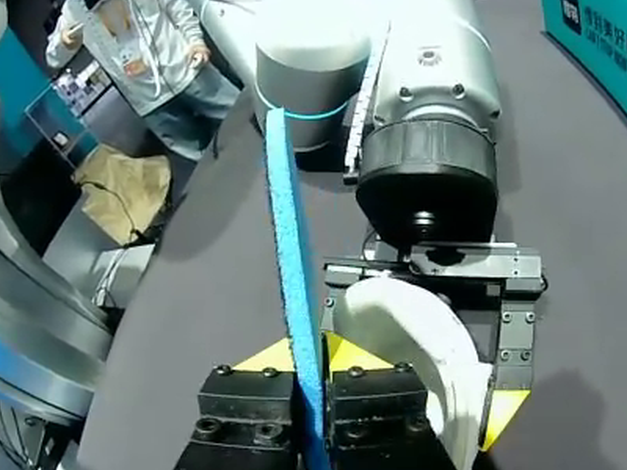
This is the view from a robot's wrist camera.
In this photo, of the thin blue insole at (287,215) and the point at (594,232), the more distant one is the point at (594,232).
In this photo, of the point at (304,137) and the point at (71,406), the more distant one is the point at (71,406).
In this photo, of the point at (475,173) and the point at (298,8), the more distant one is the point at (298,8).
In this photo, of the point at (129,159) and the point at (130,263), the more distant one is the point at (129,159).
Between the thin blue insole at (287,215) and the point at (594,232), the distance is 24.5 cm.
